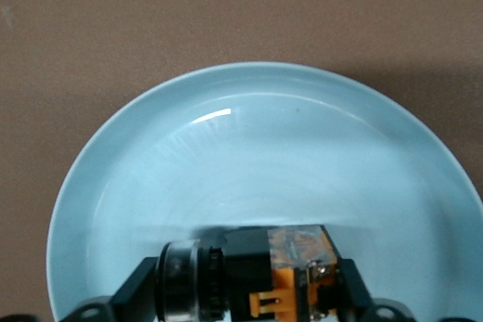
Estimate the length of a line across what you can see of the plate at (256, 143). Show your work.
True size ≈ 16.5 cm
Opposite edges: (61, 187), (479, 200)
Size in pixels = √((479 − 61)² + (200 − 187)²) = 418 px
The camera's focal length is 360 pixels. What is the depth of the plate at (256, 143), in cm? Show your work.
Distance = focal length × true size / size in pixels = 360 × 16.5 / 418 = 14.2 cm
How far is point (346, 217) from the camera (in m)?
0.15
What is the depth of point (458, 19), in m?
0.14
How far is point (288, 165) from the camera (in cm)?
14.9
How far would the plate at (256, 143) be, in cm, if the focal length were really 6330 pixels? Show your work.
Distance = focal length × true size / size in pixels = 6330 × 16.5 / 418 = 249.9 cm
